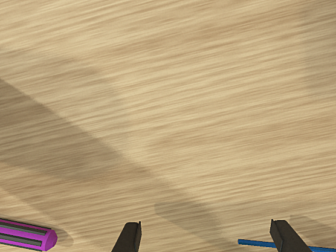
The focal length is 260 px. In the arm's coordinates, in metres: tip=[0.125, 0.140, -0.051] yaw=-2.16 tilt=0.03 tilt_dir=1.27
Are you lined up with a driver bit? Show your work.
Driver bit: at (314, 248)
Going straight down, the gripper lands at: (204, 202)
Gap right in the picture ≈ 0.065 m
Gap up in the picture ≈ -0.031 m
Picture right, in the arm's axes = (cos(yaw), sin(yaw)) = (cos(-2.16), sin(-2.16)) = (-0.556, -0.831)
Picture up, in the arm's axes = (-sin(yaw), cos(yaw)) = (0.831, -0.556)
Move = gap right × picture right + gap up × picture up = 0.065 × (-0.556, -0.831) + (-0.031) × (0.831, -0.556) = (-0.062, -0.037) m
Target = tip + move = (0.125, 0.140) + (-0.062, -0.037) = (0.063, 0.103) m
Length of the move = √((-0.062)² + (-0.037)²) = 0.072 m
Lined up (within 0.02 m)? 0.072 ≥ 0.02, so no
